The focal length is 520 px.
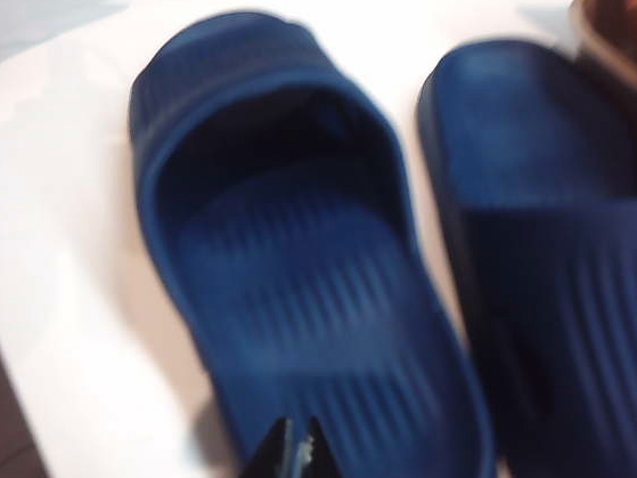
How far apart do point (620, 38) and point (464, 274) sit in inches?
5.26

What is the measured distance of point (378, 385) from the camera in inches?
7.15

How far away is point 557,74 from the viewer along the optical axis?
251 millimetres

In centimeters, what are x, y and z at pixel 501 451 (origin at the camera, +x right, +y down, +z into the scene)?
(6.4, 7.4, 18.0)

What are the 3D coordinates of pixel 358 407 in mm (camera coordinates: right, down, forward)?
(14, 58, 178)

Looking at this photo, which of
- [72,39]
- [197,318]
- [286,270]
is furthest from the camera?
[72,39]

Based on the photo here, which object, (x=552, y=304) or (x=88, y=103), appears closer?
(x=552, y=304)

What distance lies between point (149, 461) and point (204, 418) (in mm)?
23

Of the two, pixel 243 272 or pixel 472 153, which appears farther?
pixel 472 153

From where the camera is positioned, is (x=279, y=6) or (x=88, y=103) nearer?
(x=88, y=103)

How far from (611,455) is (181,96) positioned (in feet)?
0.605

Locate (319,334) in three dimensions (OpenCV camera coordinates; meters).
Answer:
(0.000, 0.035, 0.192)

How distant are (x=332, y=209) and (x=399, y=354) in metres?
0.068

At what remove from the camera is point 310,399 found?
18.0cm

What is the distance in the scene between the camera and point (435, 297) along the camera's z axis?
19.2 cm

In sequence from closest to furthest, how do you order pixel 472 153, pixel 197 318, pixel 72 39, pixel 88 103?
pixel 197 318, pixel 472 153, pixel 88 103, pixel 72 39

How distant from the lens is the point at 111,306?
0.738 ft

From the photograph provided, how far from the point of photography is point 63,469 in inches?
7.59

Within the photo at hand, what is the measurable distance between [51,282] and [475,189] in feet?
0.616

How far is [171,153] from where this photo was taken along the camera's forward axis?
0.185 m

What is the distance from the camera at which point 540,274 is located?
0.163 meters

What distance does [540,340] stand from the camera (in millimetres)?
163

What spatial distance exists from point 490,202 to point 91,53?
9.77 inches
